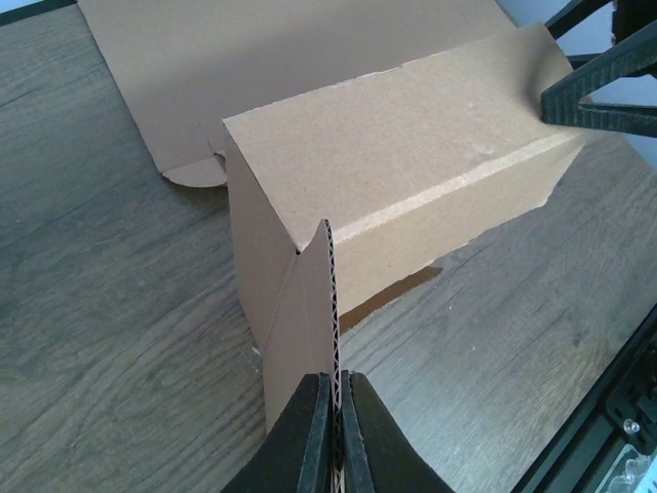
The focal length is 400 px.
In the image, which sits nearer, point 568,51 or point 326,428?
point 326,428

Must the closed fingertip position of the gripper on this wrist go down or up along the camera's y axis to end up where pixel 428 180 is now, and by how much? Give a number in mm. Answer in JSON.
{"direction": "up", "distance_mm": 63}

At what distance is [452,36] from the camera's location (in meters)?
0.572

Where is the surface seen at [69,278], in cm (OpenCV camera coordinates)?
(-23.9, 2.6, 36.1)

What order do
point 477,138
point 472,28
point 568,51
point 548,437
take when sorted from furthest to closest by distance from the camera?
1. point 568,51
2. point 472,28
3. point 548,437
4. point 477,138

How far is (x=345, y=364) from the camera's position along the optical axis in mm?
395

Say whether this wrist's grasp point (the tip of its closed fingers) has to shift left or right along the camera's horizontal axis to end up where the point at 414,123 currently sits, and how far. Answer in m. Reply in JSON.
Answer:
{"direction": "right", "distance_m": 0.035}

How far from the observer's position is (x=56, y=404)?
329 mm

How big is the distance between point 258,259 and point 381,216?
6.9cm

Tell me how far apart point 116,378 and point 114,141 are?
237 millimetres

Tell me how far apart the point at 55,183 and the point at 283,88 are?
261mm

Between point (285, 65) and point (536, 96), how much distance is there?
36.2 centimetres

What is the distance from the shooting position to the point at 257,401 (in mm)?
365

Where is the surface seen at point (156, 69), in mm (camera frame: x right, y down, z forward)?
(-197, -202, 445)

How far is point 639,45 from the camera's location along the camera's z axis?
0.523 ft

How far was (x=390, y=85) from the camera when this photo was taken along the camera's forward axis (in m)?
0.180

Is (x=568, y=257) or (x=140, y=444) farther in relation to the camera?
(x=568, y=257)

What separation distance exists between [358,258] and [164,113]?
360 mm

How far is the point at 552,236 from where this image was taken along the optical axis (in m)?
0.504

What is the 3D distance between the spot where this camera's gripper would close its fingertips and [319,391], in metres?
0.017

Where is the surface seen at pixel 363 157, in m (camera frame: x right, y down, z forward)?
(0.012, -0.037, 0.160)

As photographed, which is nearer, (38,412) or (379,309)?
(38,412)

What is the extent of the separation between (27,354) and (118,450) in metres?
0.112

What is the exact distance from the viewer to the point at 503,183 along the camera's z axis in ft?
0.612

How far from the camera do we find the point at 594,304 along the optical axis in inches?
19.15

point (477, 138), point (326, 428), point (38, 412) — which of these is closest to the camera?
point (326, 428)

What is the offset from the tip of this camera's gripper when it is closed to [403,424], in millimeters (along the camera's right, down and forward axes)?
(69, 135, 293)
